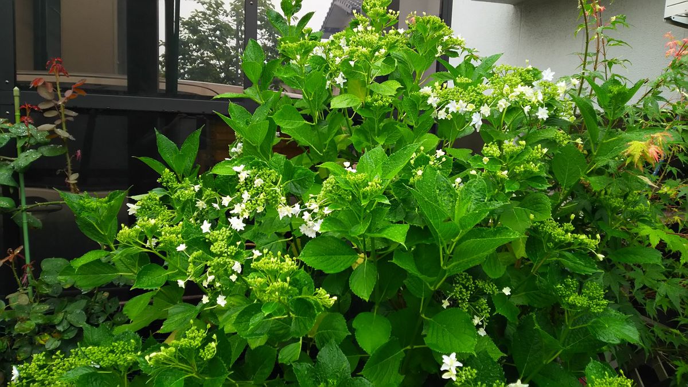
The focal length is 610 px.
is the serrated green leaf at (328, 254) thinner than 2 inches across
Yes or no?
no

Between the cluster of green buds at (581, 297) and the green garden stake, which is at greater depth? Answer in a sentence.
The green garden stake is farther.

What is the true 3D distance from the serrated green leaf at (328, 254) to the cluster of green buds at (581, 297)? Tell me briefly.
Around 19.4 inches, point to point.

